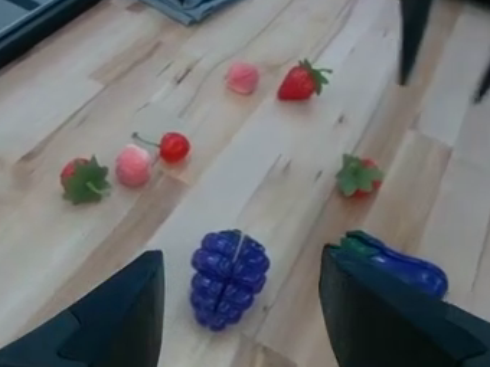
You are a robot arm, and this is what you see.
### Would the red strawberry at (304, 81) lead if the roundish purple fruit at (228, 259) and the red strawberry at (304, 81) got reeled in toward the camera together?
A: yes
B: no
B

### If the robot must leave behind whichever item appears nearer the top of the photo, which of the red strawberry at (304, 81) or the roundish purple fruit at (228, 259) does it take?
A: the red strawberry
B: the roundish purple fruit
B

### Starting at the camera, which would the arm touch after the shorter straight move, the red strawberry at (304, 81) or the roundish purple fruit at (228, 259)?
A: the roundish purple fruit
B: the red strawberry
A

### Reading the scene right to left like a line of text, which comes first, the roundish purple fruit at (228, 259) or the red strawberry at (304, 81)?
A: the roundish purple fruit
B: the red strawberry
B

### To crop the red strawberry at (304, 81) out of the photo while keeping the roundish purple fruit at (228, 259), which edge should you trim from: top or bottom?
A: top
B: bottom
A

